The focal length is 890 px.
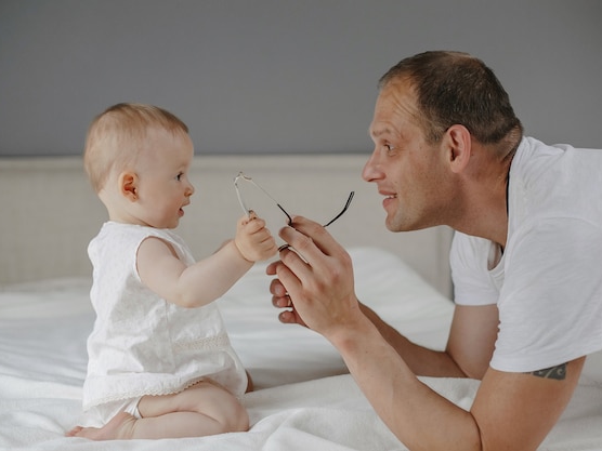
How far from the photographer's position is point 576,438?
1.50 metres

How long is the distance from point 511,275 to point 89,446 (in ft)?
2.31

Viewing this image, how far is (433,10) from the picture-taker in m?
3.29

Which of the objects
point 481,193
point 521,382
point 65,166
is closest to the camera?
point 521,382

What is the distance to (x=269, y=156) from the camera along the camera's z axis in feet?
10.8

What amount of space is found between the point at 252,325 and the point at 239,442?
96 cm

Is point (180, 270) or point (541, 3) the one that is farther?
point (541, 3)

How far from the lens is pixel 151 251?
151cm

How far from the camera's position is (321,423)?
147 centimetres

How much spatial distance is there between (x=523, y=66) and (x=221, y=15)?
3.74 feet

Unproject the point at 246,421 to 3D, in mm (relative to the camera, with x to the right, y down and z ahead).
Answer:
(-93, 334, 1512)

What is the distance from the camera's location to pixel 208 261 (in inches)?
56.6

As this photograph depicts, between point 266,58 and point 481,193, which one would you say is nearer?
point 481,193

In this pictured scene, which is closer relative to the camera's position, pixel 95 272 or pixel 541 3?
pixel 95 272

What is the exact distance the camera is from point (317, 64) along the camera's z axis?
333 cm

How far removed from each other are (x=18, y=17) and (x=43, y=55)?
0.53ft

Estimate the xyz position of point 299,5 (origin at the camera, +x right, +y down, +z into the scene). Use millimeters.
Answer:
(-6, -820, 3303)

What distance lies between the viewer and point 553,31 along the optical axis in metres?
3.27

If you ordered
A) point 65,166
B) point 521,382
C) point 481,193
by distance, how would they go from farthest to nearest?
point 65,166 → point 481,193 → point 521,382

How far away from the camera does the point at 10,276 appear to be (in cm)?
322

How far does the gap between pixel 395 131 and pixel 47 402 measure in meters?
0.83

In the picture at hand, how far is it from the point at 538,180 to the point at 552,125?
195 cm

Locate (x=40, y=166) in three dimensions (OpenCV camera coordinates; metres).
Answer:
(-0.94, -0.21, 3.19)
